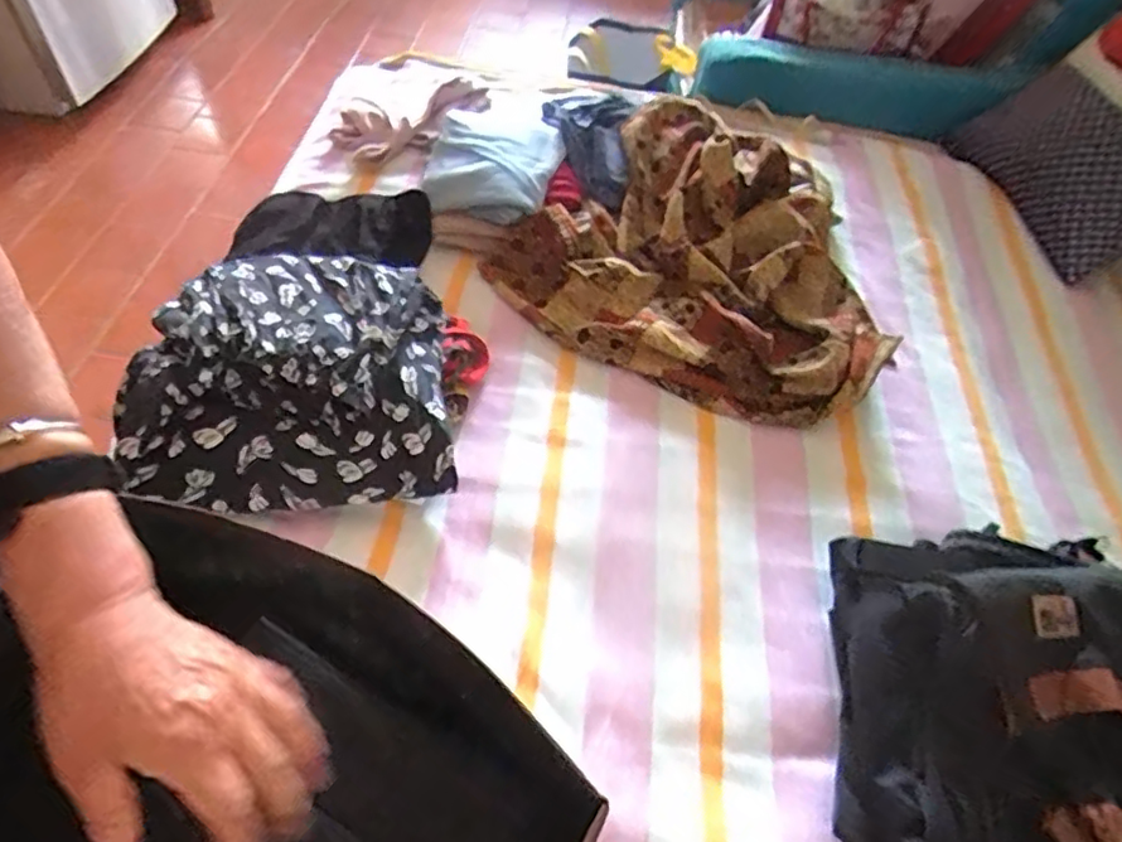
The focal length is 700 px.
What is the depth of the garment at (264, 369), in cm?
70.9
